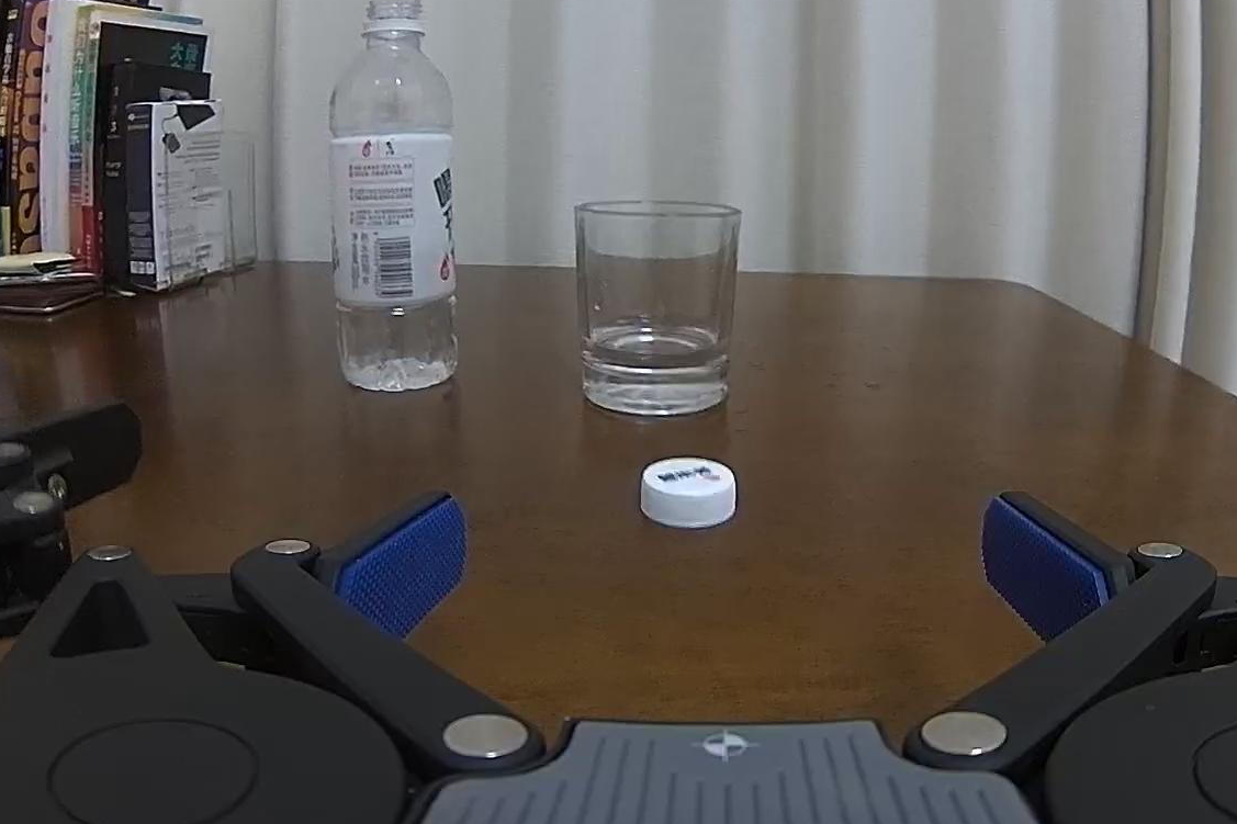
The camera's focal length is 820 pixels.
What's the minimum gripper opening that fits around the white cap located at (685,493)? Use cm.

About 2.9 centimeters, judging by the image.

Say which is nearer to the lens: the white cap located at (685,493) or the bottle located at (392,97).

The nearer one is the white cap.

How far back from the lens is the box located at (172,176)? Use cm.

Roughly 53.9 centimeters.

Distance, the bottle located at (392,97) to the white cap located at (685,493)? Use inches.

Around 8.7 inches.

